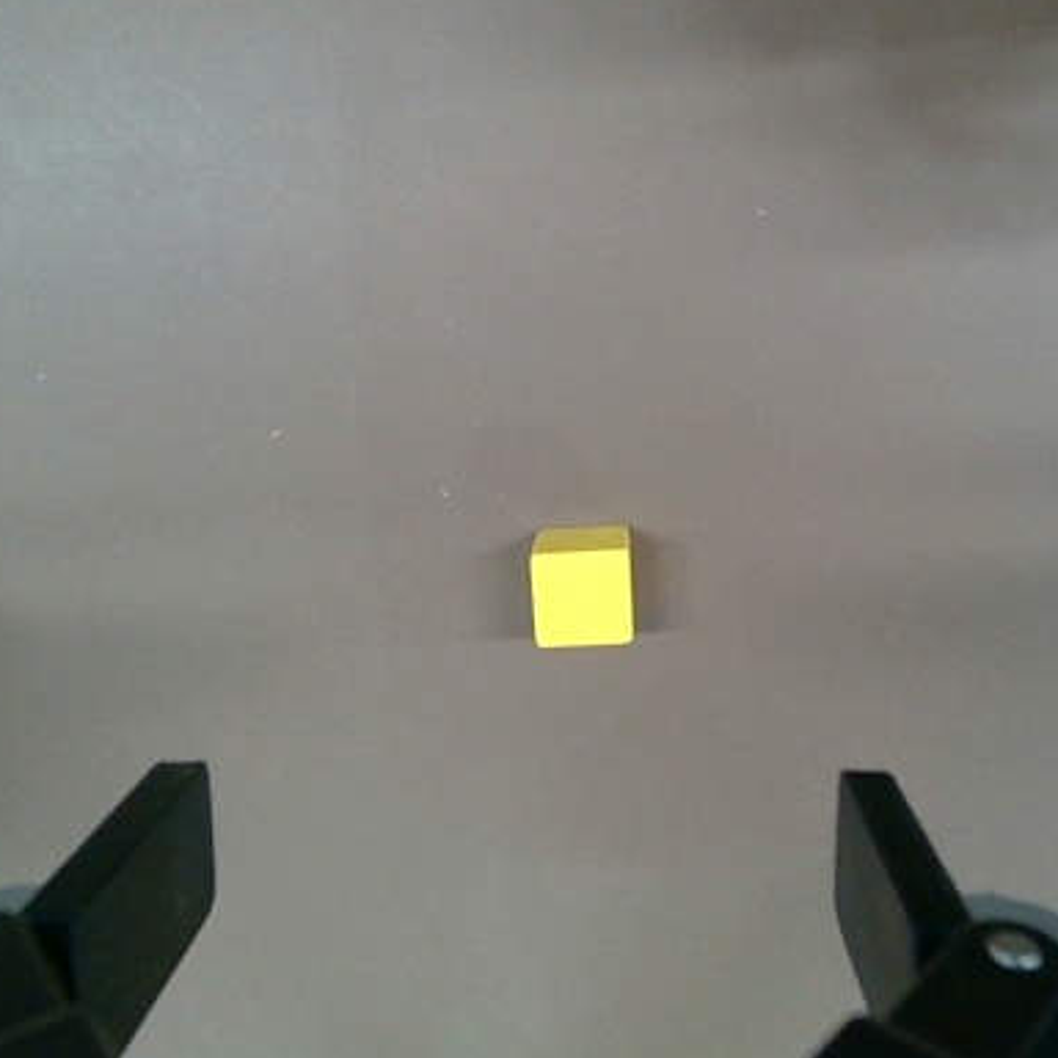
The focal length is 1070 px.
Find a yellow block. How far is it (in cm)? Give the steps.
Location: (582, 582)
Opposite edges: (578, 531), (584, 646)
Apparent size = √((584 - 578)² + (646 - 531)²) = 115 px
Actual size ≈ 5.8 cm
Distance = focal length · actual size / apparent size = 1070 · 5.8 / 115 = 54.0 cm
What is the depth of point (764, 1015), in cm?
62.0
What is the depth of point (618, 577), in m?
0.523
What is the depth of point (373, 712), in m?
0.597
